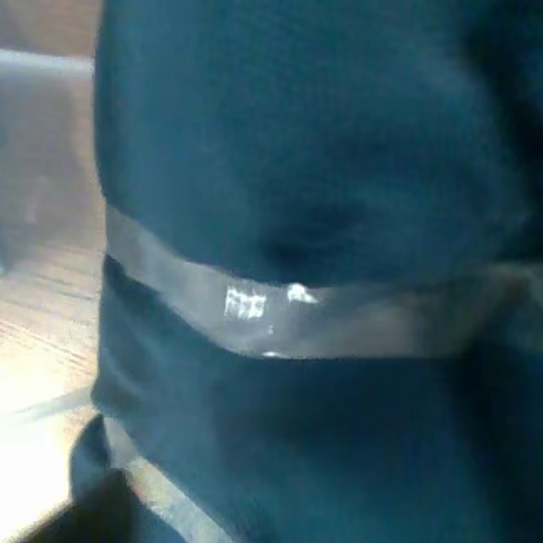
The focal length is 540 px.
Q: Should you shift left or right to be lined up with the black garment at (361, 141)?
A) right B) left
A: A)
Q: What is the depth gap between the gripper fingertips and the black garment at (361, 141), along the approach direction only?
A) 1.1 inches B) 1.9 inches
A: B)
